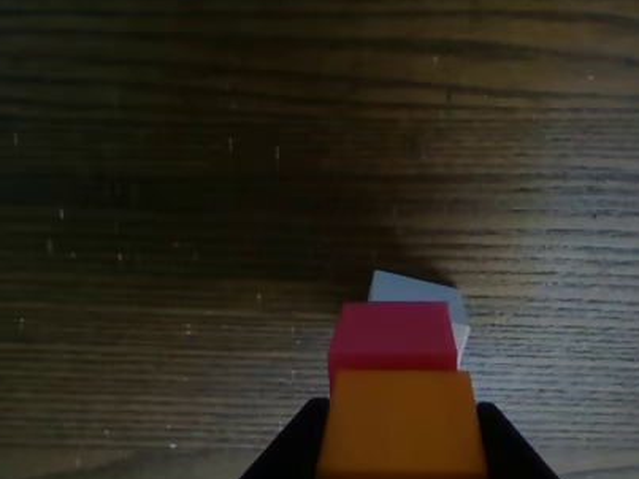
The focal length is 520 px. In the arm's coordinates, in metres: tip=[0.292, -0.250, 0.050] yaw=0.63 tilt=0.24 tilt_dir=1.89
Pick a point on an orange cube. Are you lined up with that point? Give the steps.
Orange cube: pixel (400, 462)
Spot straight below the gripper: (396, 432)
Offset right in the image ≈ 0.001 m
Offset up in the image ≈ 0.009 m (measured parallel to the ground, though from here the point appears below the landing spot)
Image right, in the arm's axes = (cos(yaw), sin(yaw)) = (cos(0.63), sin(0.63)) = (0.808, 0.589)
Image up, in the arm's axes = (-sin(yaw), cos(yaw)) = (-0.589, 0.808)
Move = offset right × image right + offset up × image up = 0.001 × (0.808, 0.589) + 0.009 × (-0.589, 0.808) = (-0.004, 0.008) m
Goal = tip + move = (0.292, -0.250) + (-0.004, 0.008) = (0.288, -0.242) m
Distance to move = √((-0.004)² + 0.008²) = 0.009 m
Lined up (within 0.02 m)? 0.009 < 0.02, so yes
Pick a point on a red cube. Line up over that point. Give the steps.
Red cube: pixel (394, 335)
Spot straight below the gripper: (396, 432)
Offset right in the image ≈ 0.000 m
Offset up in the image ≈ 0.014 m
Image right, in the arm's axes = (cos(yaw), sin(yaw)) = (cos(0.63), sin(0.63)) = (0.808, 0.589)
Image up, in the arm's axes = (-sin(yaw), cos(yaw)) = (-0.589, 0.808)
Move = offset right × image right + offset up × image up = 0.000 × (0.808, 0.589) + 0.014 × (-0.589, 0.808) = (-0.008, 0.011) m
Goal = tip + move = (0.292, -0.250) + (-0.008, 0.011) = (0.284, -0.239) m
Distance to move = √((-0.008)² + 0.011²) = 0.014 m
Lined up to begin with (within 0.02 m)? 0.014 < 0.02, so yes
